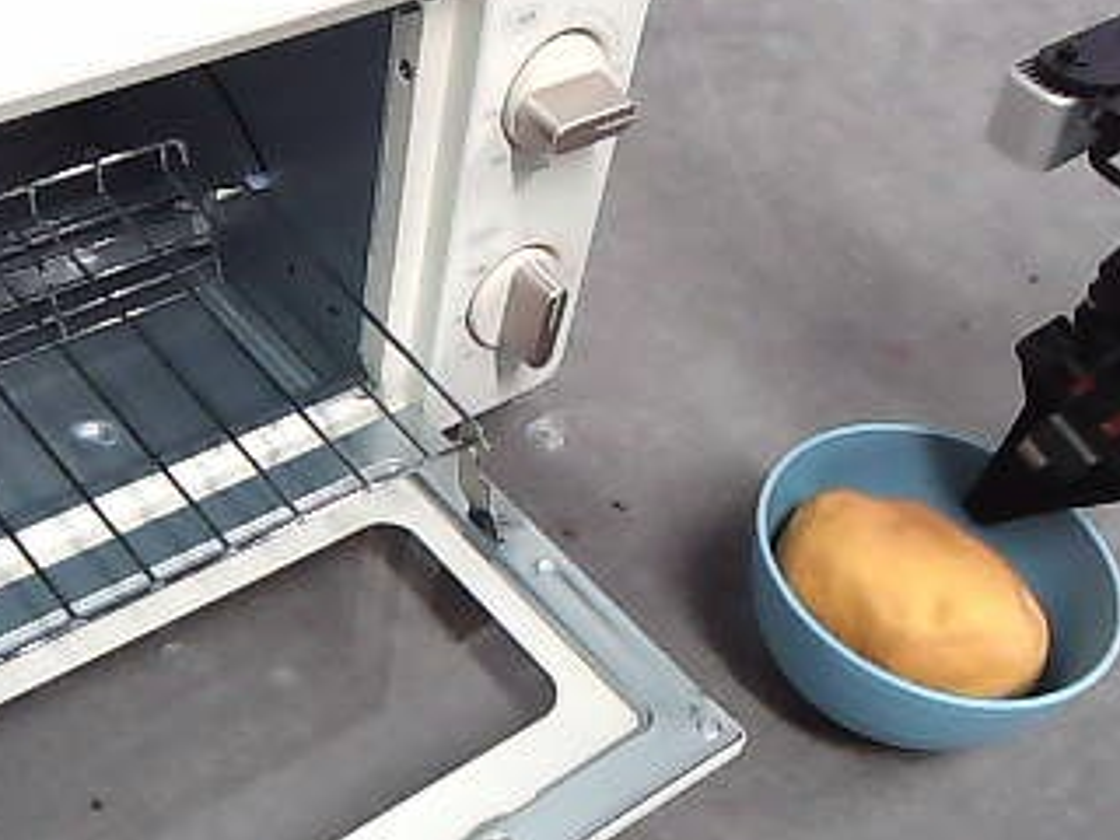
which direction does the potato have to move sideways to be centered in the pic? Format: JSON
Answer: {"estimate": "left"}
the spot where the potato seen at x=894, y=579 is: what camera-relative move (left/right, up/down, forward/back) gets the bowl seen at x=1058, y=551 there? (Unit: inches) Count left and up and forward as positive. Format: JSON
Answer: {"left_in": 2.3, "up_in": -0.4, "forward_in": -1.0}
